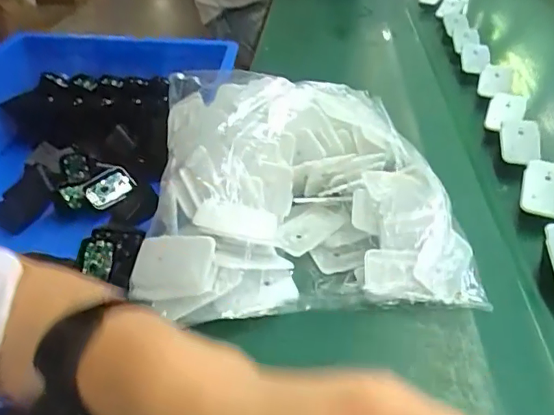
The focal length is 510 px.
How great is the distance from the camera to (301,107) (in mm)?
540

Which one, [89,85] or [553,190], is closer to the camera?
[553,190]

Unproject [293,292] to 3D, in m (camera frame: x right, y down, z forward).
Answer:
(0.014, 0.069, 0.412)

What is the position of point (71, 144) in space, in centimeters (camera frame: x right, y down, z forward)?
(-30.7, -9.4, 77.2)

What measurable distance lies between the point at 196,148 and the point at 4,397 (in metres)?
0.258

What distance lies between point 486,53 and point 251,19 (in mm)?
595

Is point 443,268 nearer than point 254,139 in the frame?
Yes

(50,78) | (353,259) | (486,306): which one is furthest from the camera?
(50,78)

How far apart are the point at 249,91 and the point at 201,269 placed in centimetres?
23.5

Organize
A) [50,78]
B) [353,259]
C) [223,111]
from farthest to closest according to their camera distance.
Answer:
[50,78] > [223,111] > [353,259]

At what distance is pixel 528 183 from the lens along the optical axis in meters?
0.483

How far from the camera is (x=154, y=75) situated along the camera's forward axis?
2.685ft

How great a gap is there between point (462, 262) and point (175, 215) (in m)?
0.252

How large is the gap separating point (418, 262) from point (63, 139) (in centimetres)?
58.6

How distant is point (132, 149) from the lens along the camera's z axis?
740 millimetres

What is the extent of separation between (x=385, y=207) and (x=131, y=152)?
44.4cm

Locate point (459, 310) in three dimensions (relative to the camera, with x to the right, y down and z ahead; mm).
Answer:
(145, 82, 396)

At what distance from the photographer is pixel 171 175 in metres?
0.472

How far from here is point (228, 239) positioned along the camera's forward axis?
0.425 meters

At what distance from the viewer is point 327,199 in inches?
19.38

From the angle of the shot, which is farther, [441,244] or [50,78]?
[50,78]

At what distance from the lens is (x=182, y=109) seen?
58.0 cm

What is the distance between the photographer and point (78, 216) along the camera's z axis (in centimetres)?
68.8
